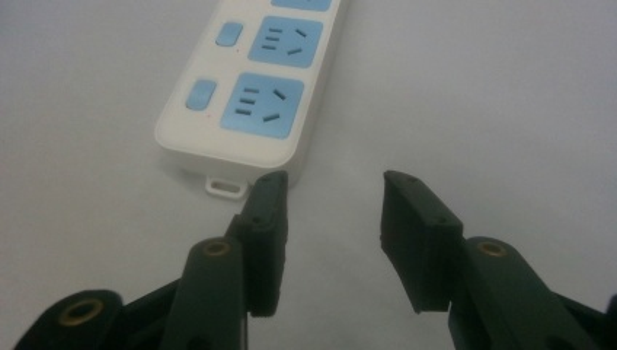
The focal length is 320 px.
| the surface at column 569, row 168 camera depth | 0.165 meters. |
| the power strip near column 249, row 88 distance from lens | 0.157 meters. |
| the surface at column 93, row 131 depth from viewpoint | 0.187 meters. |
